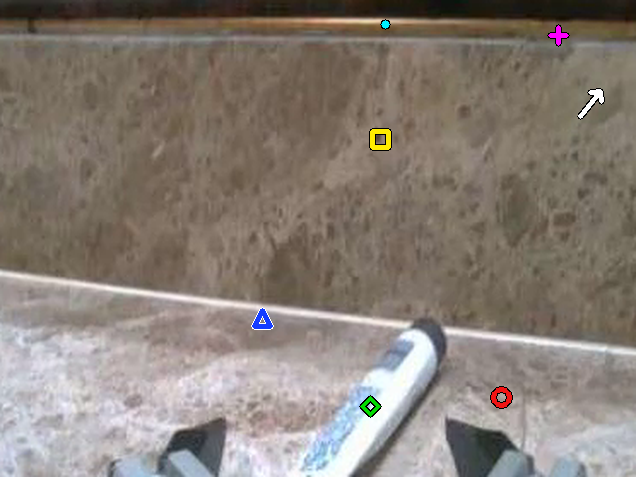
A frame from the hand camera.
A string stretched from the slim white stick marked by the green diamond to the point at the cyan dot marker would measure 0.153 m.
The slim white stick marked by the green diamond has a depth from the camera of 0.230 m.
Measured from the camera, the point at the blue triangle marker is 0.335 m away.
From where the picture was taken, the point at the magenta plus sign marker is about 0.280 m away.
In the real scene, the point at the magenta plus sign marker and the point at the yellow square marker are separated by 0.097 m, point to point.
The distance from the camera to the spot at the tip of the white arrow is 0.280 m.
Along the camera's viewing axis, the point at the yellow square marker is 0.309 m out.
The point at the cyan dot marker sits 0.297 m from the camera.
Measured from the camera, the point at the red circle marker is 0.270 m away.
